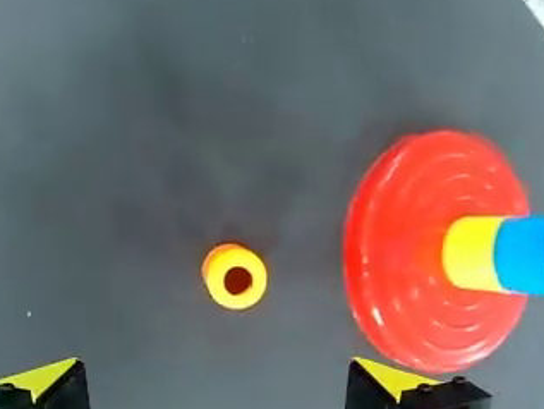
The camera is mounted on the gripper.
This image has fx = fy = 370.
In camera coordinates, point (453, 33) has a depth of 10.6 inches.
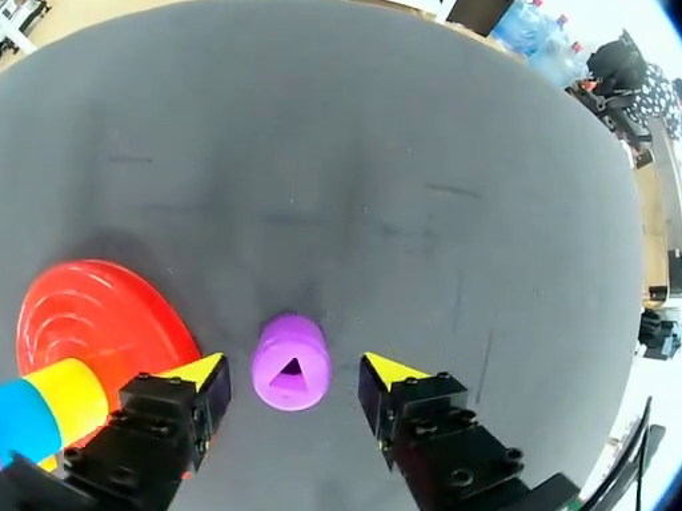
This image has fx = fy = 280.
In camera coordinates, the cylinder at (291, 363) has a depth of 3.8 inches.
